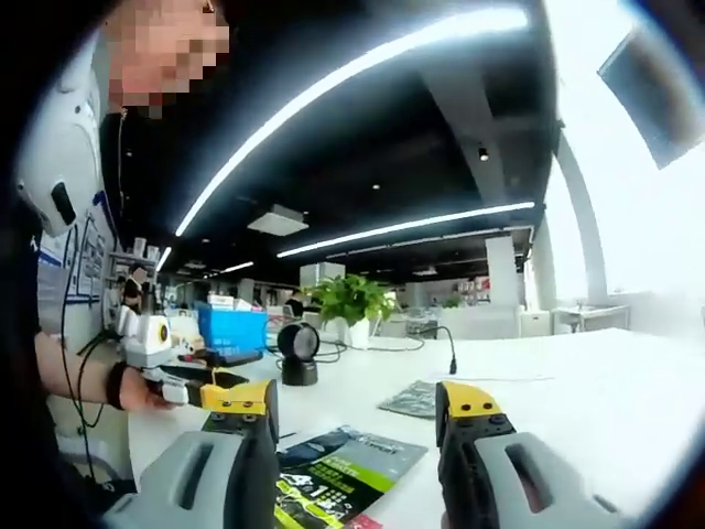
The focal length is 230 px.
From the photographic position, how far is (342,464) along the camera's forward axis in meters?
0.162

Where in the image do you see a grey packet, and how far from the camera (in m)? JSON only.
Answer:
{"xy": [413, 399], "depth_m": 0.359}

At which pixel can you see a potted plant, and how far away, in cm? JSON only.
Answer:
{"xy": [353, 303], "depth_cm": 94.3}

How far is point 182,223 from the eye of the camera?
3757 millimetres

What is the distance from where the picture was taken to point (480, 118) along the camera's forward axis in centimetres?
187.5

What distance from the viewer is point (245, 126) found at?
199.6 cm

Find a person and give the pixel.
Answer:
(84, 369)

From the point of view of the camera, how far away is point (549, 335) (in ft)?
6.657

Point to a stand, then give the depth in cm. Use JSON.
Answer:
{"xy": [295, 353], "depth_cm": 44.1}

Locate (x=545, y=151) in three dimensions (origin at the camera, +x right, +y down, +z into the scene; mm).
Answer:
(2388, -1605, 2114)

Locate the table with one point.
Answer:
(573, 386)

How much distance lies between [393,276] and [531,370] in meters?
5.438

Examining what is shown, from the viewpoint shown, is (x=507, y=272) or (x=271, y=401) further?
(x=507, y=272)

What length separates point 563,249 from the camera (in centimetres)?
254.8

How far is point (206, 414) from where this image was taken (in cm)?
23.3

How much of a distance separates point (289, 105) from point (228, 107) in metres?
0.835

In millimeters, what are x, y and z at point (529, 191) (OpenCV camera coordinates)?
(2685, -1332, 3011)

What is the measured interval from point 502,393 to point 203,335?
0.813 meters

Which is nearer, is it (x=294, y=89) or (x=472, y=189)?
(x=294, y=89)

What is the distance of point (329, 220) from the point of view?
14.420ft

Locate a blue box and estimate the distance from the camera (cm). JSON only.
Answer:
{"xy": [234, 327], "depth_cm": 65.0}

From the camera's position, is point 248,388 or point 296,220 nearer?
point 248,388

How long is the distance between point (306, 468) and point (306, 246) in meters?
5.100
